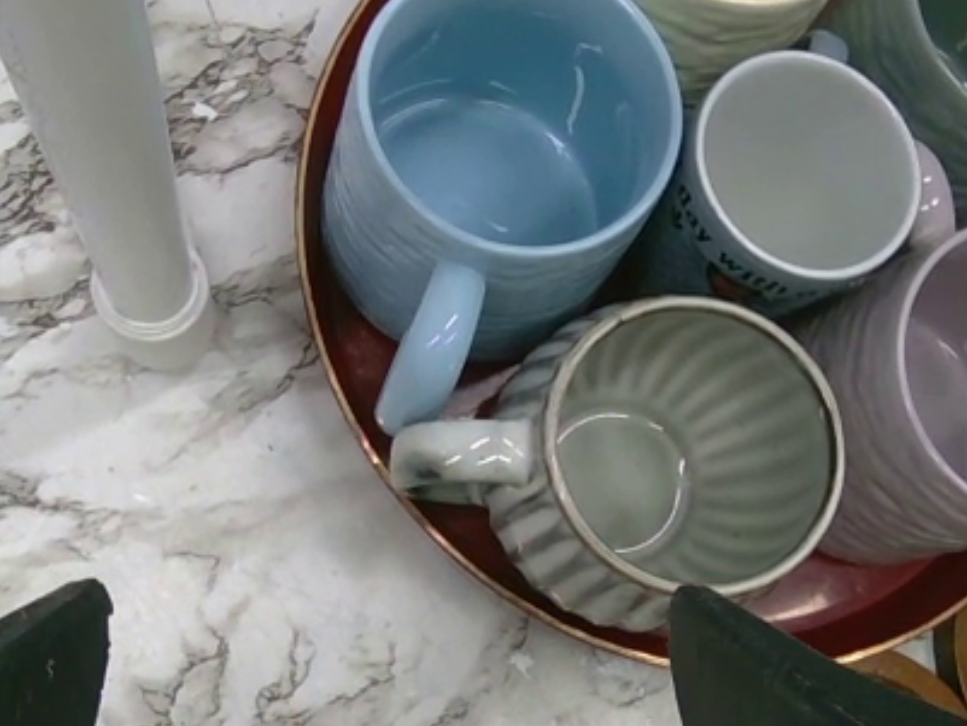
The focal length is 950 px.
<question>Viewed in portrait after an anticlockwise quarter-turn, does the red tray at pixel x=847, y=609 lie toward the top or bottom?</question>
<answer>top</answer>
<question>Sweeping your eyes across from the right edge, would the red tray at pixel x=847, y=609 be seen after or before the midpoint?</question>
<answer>before</answer>
